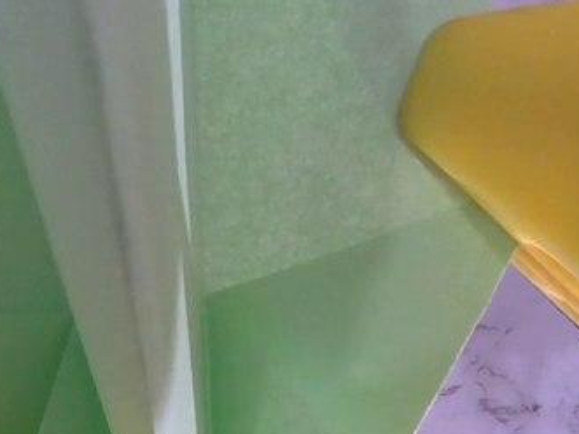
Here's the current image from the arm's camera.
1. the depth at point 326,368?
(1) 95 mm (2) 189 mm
1
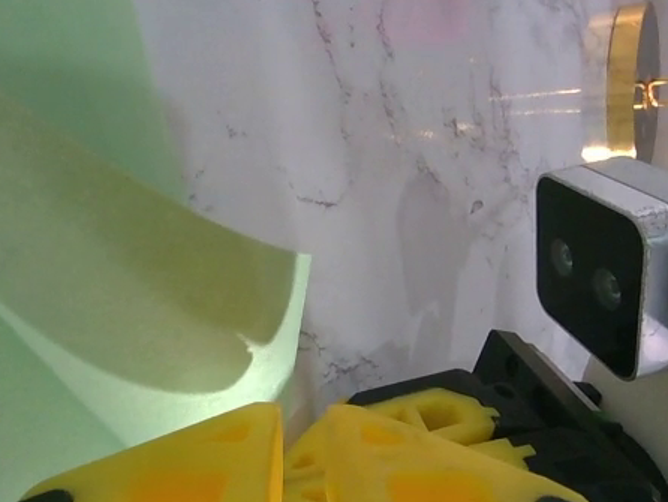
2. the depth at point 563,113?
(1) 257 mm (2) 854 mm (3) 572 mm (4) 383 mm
4
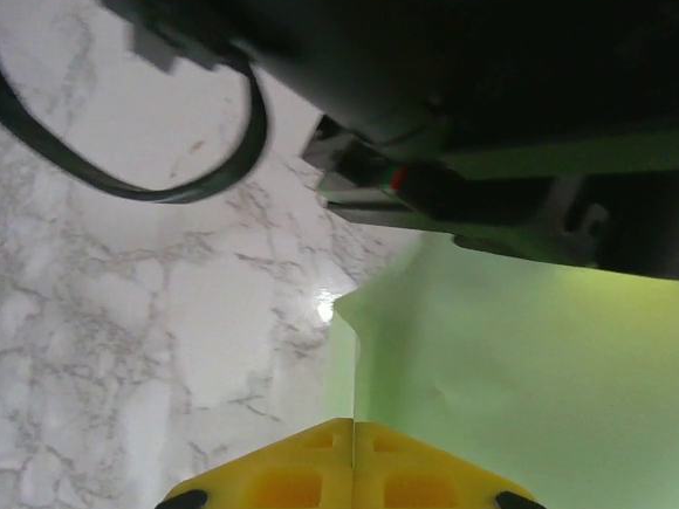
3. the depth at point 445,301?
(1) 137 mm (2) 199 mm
1
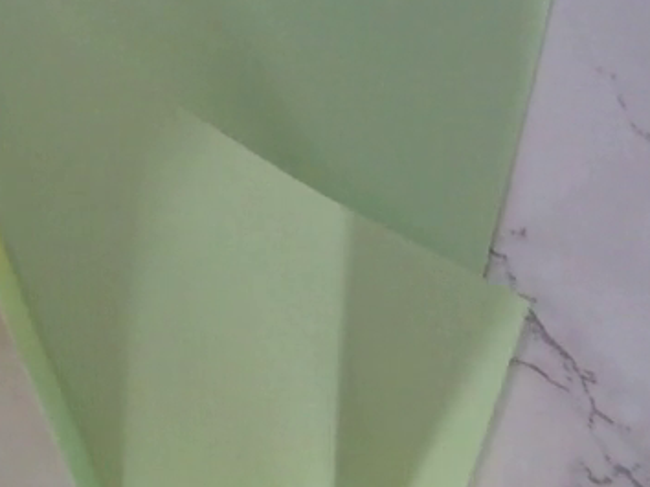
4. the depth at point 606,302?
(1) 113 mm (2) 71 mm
1
